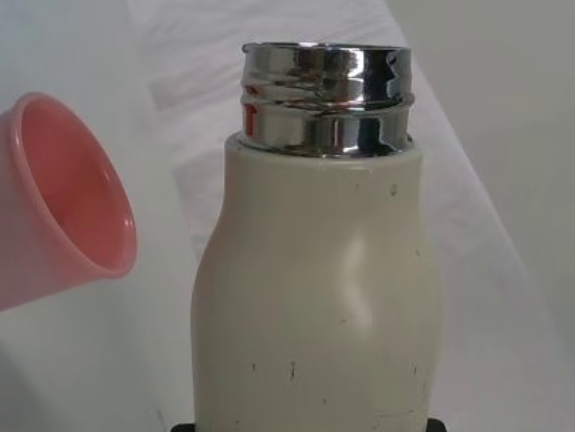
Could you check which is nearer to the camera, the thermos located at (313, 343) or the point at (101, 309)?
Answer:
thermos located at (313, 343)
Could you check which is nearer to the camera, the point at (151, 148) or the point at (158, 240)?
Answer:
point at (158, 240)
Could you check which is nearer to the camera, the point at (484, 327) or the point at (474, 147)?
Answer:
point at (484, 327)
Could you check which is nearer to the camera, the point at (516, 394) or the point at (57, 107)?
Answer:
point at (57, 107)
Give the 3D distance separating the point at (151, 148) and the thermos located at (313, 343). Measure in metres. Number only.
Answer:
0.500
What's the straight distance from the point at (57, 107) over to the point at (158, 240), in metres? Number only.
Answer:
0.309
What distance is there between the point at (101, 309) and the point at (516, 394), in metres? Number only.
Answer:
0.383
